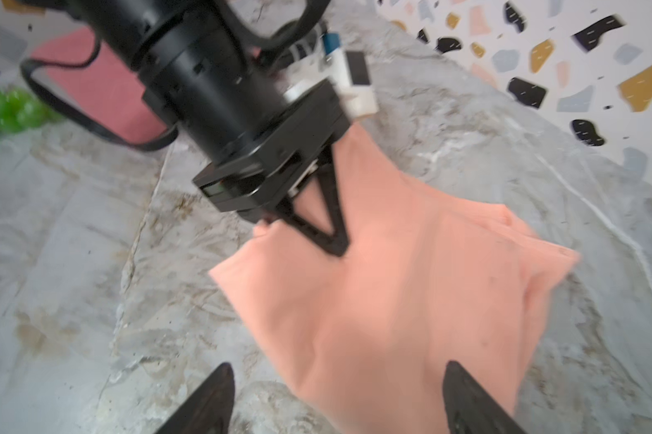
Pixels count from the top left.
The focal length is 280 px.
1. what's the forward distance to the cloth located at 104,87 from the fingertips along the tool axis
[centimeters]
28
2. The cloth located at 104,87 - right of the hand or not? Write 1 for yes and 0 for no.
0
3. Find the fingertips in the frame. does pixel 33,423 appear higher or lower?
lower
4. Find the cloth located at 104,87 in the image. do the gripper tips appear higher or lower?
lower
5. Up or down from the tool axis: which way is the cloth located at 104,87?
up
